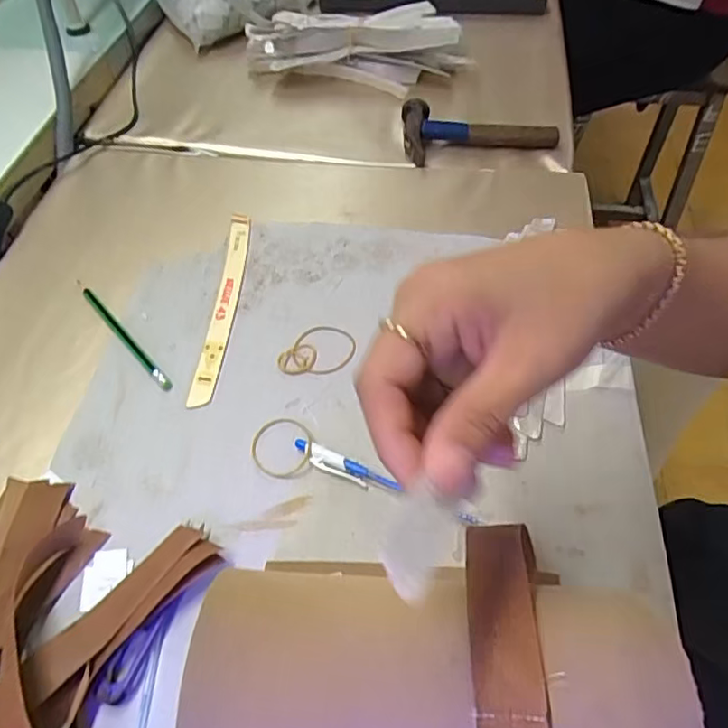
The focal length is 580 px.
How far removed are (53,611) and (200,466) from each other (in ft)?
0.39

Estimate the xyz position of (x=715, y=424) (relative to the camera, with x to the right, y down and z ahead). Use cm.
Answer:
(36.6, 6.3, 61.9)

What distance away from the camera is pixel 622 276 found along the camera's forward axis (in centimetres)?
20.9

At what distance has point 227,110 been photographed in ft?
2.07

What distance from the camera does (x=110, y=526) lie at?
1.215 feet

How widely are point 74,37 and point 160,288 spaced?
1.431 ft

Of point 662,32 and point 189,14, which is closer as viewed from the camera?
point 189,14

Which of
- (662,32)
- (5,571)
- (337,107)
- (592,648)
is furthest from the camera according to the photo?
(662,32)

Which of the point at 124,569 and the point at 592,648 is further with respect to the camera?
the point at 124,569

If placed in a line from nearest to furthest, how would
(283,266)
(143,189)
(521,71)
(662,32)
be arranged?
(283,266)
(143,189)
(521,71)
(662,32)

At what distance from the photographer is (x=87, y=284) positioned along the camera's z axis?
0.49 m

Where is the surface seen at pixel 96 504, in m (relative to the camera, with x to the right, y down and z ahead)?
(-0.177, 0.093, 0.378)

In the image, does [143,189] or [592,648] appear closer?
[592,648]

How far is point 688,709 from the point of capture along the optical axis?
8.06 inches

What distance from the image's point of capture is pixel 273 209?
539 millimetres

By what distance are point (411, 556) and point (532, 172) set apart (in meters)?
0.50

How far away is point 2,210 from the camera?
1.663 feet

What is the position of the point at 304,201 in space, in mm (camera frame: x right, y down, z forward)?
(-56, -154, 546)

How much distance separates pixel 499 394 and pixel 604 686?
0.11 m

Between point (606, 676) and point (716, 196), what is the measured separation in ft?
6.32

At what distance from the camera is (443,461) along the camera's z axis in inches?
7.40

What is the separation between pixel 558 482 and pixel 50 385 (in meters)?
0.38

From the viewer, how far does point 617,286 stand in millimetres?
207
